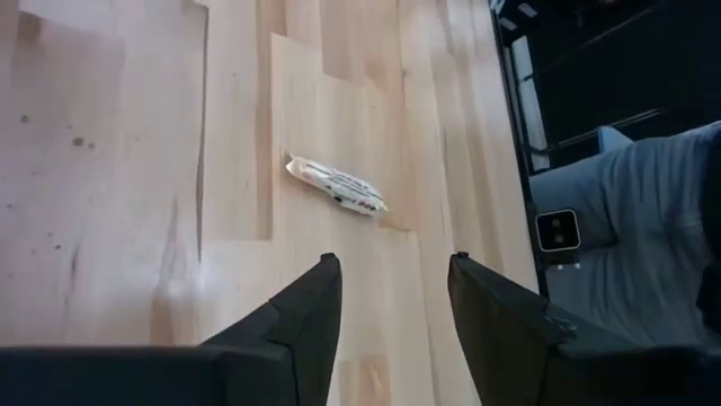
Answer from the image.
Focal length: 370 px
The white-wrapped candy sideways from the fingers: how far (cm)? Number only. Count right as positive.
-1.9
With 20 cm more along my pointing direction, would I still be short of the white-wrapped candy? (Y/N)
N.
